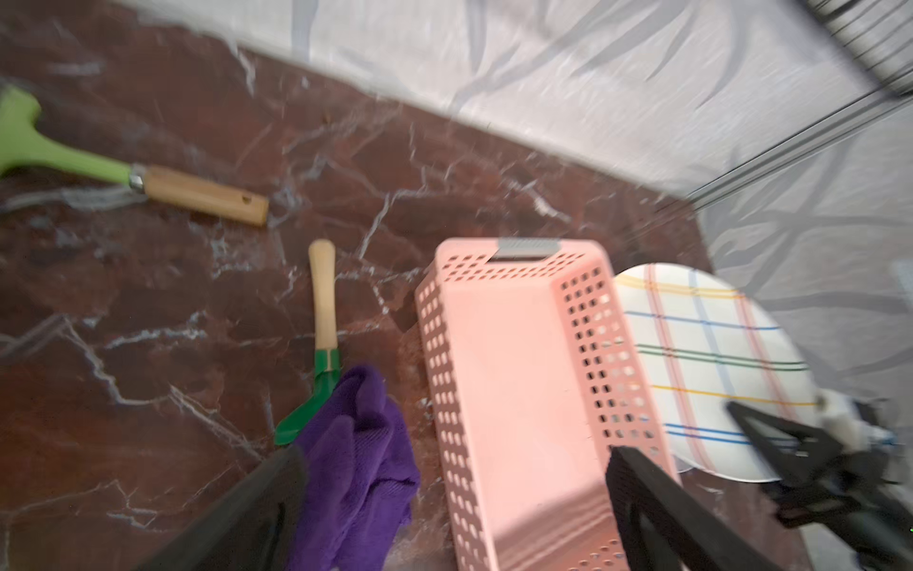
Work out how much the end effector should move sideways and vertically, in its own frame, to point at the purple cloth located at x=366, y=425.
Move the gripper 60 mm to the left and 91 mm down.
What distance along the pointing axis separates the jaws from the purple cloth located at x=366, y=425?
Roughly 92 mm ahead of the tips.
